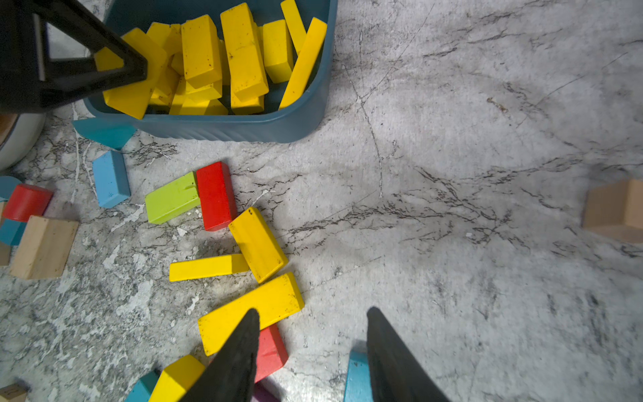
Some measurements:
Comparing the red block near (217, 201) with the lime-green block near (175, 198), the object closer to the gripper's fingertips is the red block.
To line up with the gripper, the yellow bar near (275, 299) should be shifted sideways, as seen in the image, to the right.
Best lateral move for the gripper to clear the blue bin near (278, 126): right.
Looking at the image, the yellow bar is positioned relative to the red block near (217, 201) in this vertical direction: down.
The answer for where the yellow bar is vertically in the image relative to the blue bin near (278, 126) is down.
